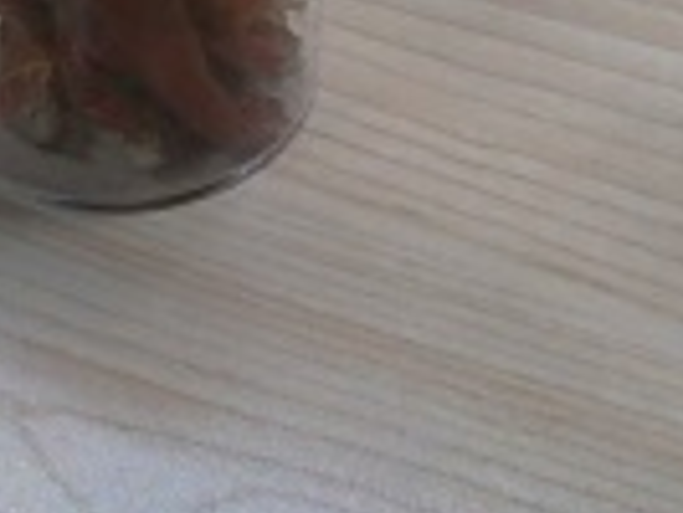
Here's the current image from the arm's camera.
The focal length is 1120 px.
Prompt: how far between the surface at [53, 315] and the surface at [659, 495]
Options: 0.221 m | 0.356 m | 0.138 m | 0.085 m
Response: 0.085 m

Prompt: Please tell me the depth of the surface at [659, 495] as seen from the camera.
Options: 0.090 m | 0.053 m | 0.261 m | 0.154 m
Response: 0.154 m

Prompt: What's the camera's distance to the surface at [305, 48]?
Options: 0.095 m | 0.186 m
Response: 0.186 m

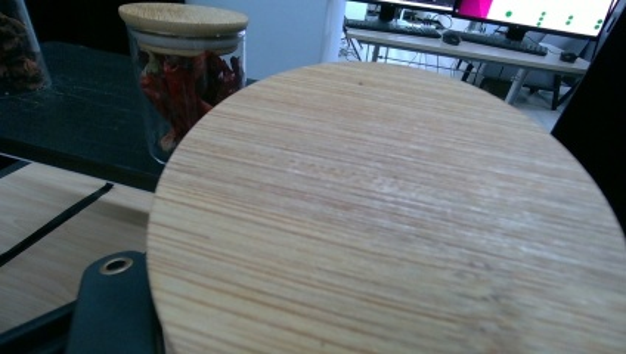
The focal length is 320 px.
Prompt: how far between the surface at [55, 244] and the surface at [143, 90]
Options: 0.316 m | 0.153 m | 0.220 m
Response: 0.316 m

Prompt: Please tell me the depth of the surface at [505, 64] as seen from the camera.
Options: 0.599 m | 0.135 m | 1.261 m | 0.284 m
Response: 1.261 m

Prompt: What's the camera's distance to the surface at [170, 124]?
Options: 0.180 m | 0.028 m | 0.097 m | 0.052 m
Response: 0.180 m

